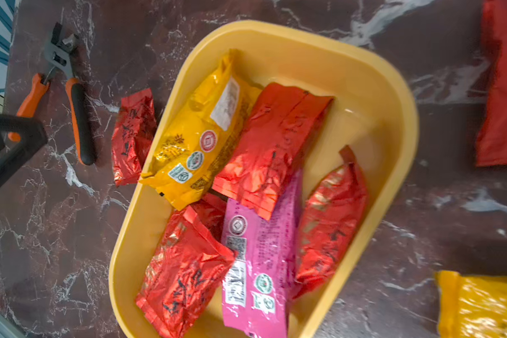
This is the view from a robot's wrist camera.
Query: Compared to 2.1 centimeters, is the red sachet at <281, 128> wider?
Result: Yes.
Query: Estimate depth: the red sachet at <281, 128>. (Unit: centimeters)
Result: 20.6
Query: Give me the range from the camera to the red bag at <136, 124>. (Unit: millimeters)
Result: 283
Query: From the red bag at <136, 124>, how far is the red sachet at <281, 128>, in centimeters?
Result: 15.0
